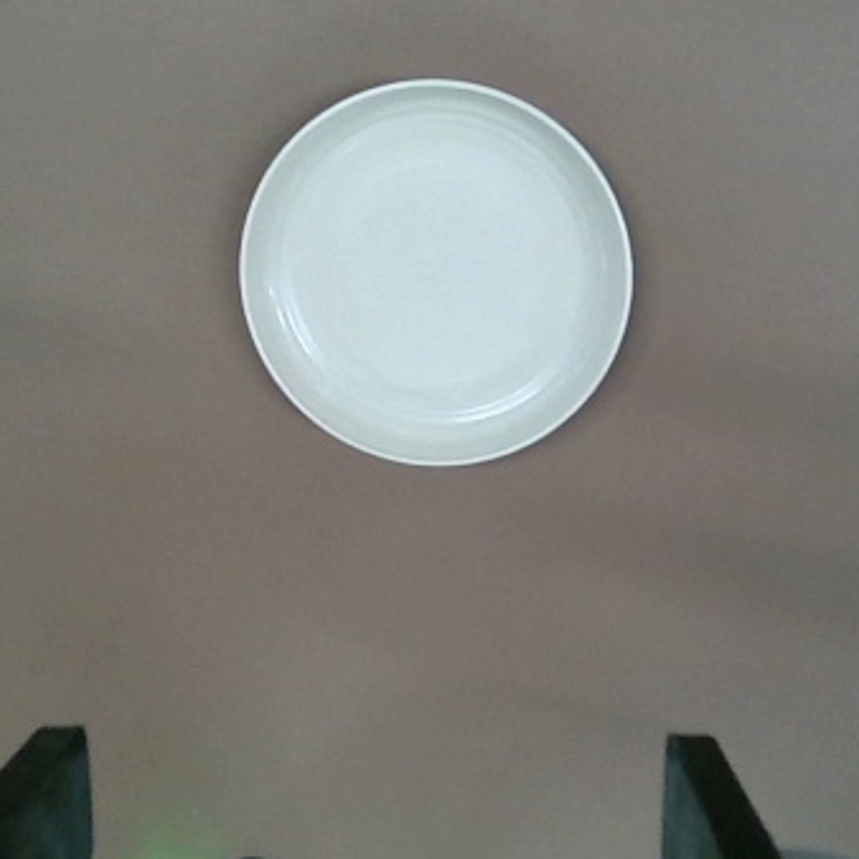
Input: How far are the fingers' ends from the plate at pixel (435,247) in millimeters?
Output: 374 mm
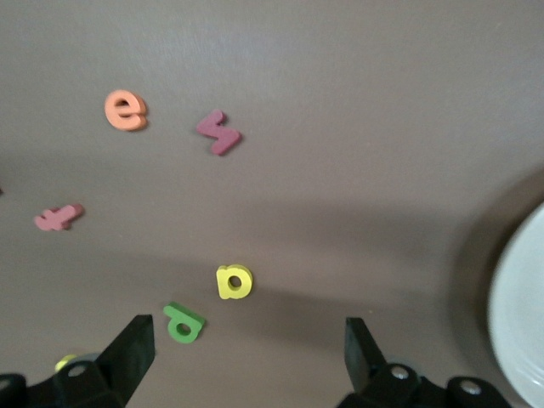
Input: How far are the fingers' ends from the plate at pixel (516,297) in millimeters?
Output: 189 mm
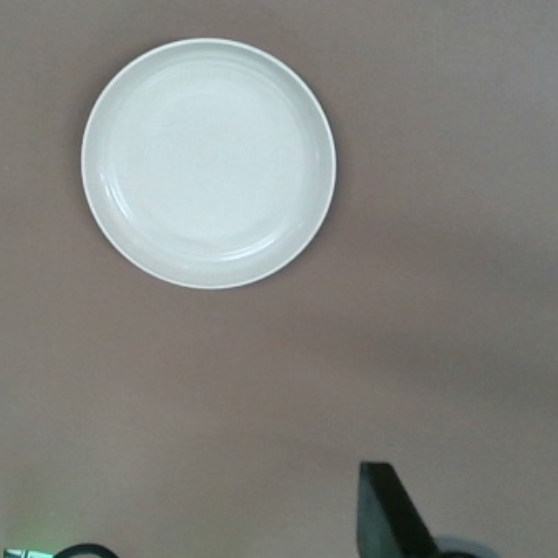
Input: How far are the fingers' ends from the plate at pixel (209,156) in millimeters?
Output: 375 mm
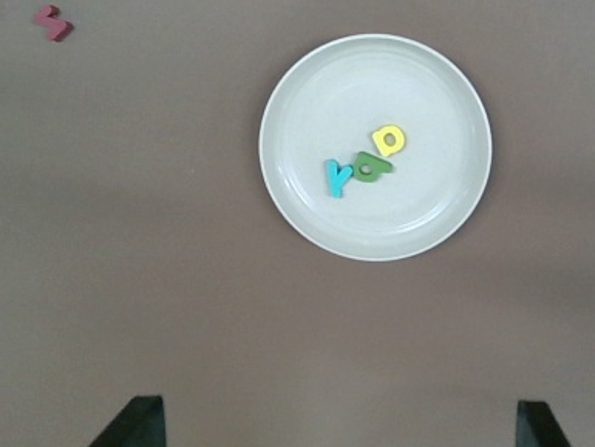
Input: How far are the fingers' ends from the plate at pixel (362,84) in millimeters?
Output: 382 mm
